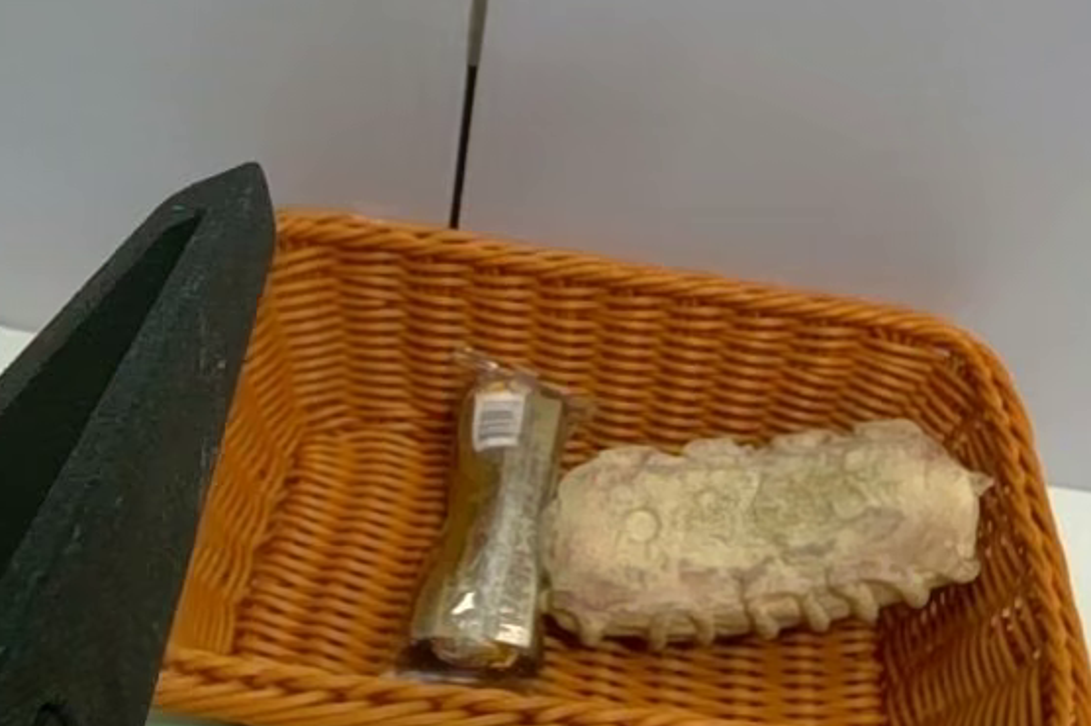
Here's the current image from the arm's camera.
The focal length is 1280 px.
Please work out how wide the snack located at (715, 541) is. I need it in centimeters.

Something like 6.1 cm.

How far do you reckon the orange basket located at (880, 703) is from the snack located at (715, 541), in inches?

Straight line: 3.3 in.

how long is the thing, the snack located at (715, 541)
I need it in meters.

I'd say 0.143 m.

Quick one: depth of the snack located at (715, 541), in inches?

I'd say 16.7 in.

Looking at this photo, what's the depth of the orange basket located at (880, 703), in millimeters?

Estimated at 438 mm.

